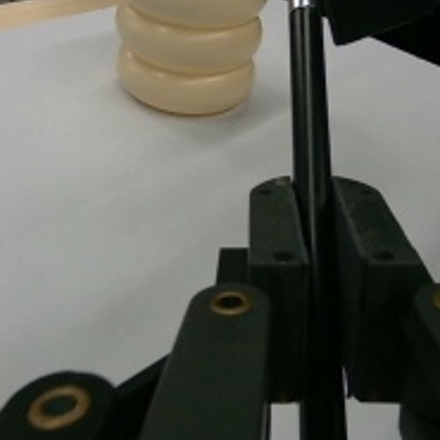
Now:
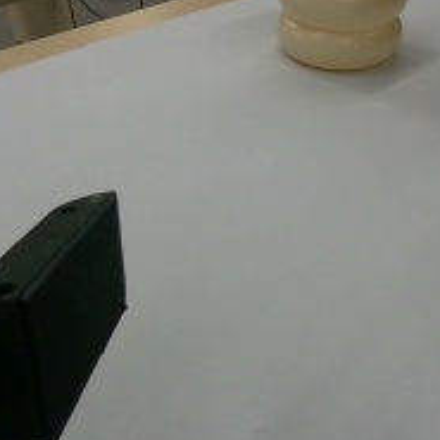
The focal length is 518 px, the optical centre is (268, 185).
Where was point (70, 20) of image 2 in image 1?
out of view
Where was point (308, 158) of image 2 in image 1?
[125, 226]
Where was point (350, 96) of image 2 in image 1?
[191, 146]
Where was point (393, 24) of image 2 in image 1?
[244, 68]
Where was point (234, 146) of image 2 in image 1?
[37, 207]
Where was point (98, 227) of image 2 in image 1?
on the gripper
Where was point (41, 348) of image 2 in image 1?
on the gripper
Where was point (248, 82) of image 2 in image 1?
[75, 120]
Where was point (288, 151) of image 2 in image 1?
[104, 215]
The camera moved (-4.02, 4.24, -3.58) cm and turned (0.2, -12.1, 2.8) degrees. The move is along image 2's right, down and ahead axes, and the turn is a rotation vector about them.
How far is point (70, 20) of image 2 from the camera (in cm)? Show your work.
In image 1: out of view, so can't triangulate
Depth by eye ≈ 169.3 cm
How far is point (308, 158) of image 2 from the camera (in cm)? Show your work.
In image 1: (125, 226)
Lens distortion: small
Corrected for the turn = (125, 226) rotated by (-0.2, 12.1, -2.8) degrees = (240, 230)
Disparity in y = 230 − 158 = 72 px
Pixels from centre = 230 − 185 = 45 px
Depth = (focal length × move down − pixels from centre × move ahead) ÷ disparity = (518 × 4.24 − 45 × (-3.58)) ÷ 72 = (2196.32 − (-161.1)) ÷ 72 = 2357.42 ÷ 72 = 32.7 cm
